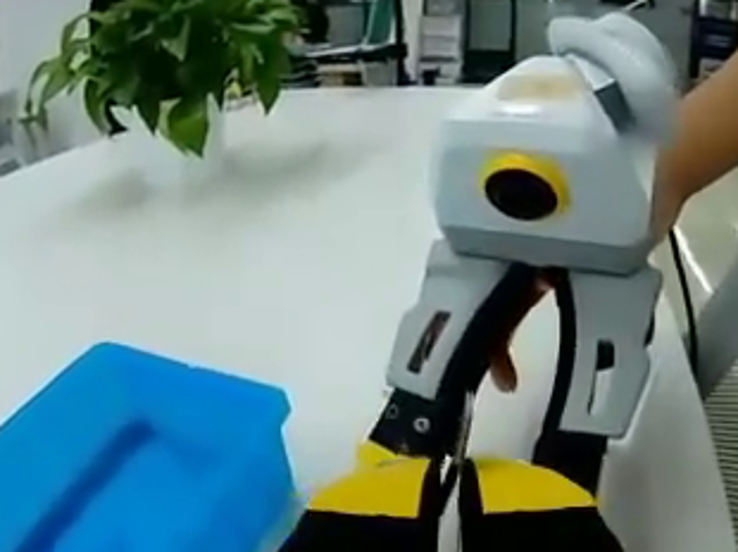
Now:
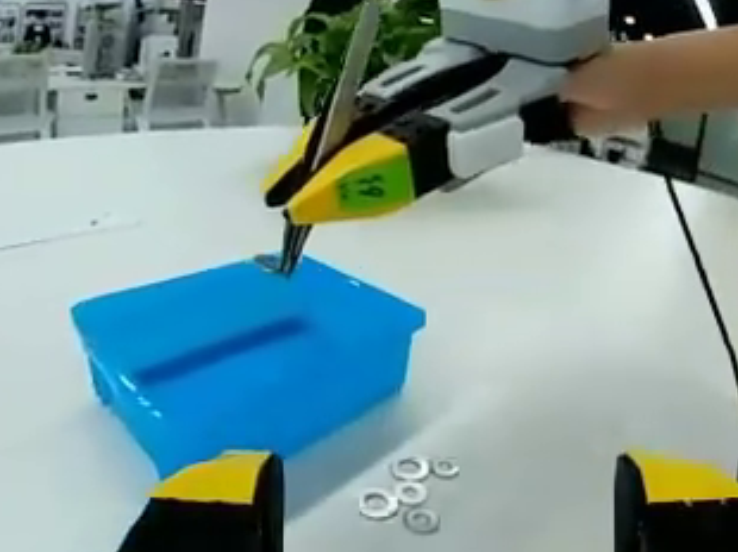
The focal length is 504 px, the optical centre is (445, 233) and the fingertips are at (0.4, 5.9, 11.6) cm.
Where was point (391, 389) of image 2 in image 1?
[281, 504]
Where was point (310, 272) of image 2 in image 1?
[132, 366]
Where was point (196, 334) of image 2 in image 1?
[36, 496]
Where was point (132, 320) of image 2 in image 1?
out of view
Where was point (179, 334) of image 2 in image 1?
[18, 509]
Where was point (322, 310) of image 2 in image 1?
[166, 413]
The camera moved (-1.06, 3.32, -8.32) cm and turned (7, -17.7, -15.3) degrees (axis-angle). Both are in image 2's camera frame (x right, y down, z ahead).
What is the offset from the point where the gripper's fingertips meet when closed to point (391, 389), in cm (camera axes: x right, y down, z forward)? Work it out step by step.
Same point in image 1: (281, 504)
Lens distortion: too large to triangulate
Depth ≈ 28.1 cm
Right of the camera ≈ -3.1 cm
Down from the camera ≈ 9.0 cm
From the fingertips = (right, down, depth) − fingertips = (-3.1, 9.0, 28.1) − (0.4, 5.9, 11.6) = (-3.5, 3.1, 16.5) cm
Between the fingers? no
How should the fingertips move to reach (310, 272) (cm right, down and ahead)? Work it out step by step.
Same point in image 1: (132, 366)
Lens distortion: significant, but it mostly cancels in the depth
Corrected for the turn = (132, 366) rotated by (-7, 17.7, 15.3) degrees = (283, 351)
Parallax in y = 351 − 272 = 79 px
Pixels from centre = 351 − 233 = 118 px
Depth = (focal length × move down − pixels from centre × move ahead) / parallax = (504 × 3.32 − 118 × (-8.32)) / 79 = (1673.28 − (-981.76)) / 79 = 2655.04 / 79 = 33.6 cm
Right of the camera ≈ -9.2 cm
Down from the camera ≈ 2.6 cm
From the fingertips = (right, down, depth) − fingertips = (-9.2, 2.6, 33.6) − (0.4, 5.9, 11.6) = (-9.6, -3.3, 22.0) cm
Between the fingers? no
